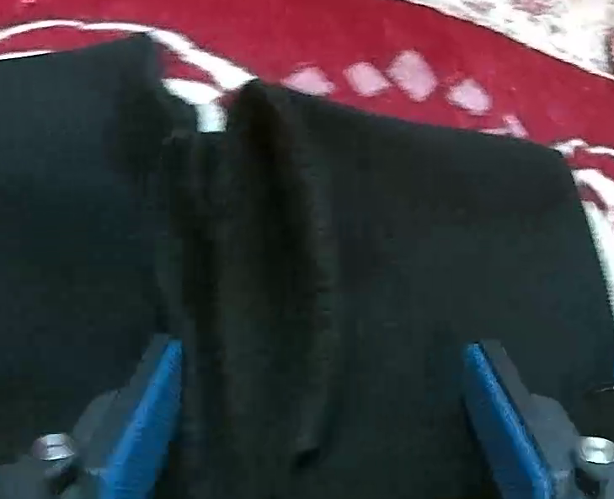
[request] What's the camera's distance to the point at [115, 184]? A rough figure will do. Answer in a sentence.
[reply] Measured from the camera, the point at [115, 184] is 127 mm away.
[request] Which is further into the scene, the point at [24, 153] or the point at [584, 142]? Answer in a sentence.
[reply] Between the point at [24, 153] and the point at [584, 142], the more distant from the lens is the point at [584, 142].
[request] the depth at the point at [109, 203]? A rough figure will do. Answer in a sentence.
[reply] Relative to the camera, the point at [109, 203] sits at a depth of 125 mm.
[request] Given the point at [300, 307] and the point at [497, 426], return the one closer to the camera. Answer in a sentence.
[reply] Of the point at [300, 307] and the point at [497, 426], the camera is closer to the point at [497, 426].
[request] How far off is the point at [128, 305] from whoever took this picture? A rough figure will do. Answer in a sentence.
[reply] The distance from the camera to the point at [128, 305] is 120 mm.
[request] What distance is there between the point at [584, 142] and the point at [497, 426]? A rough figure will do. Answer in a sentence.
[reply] The real-world distance between the point at [584, 142] and the point at [497, 426] is approximately 233 mm.
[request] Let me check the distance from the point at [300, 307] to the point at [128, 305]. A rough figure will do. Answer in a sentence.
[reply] distance from the point at [300, 307] to the point at [128, 305] is roughly 42 mm
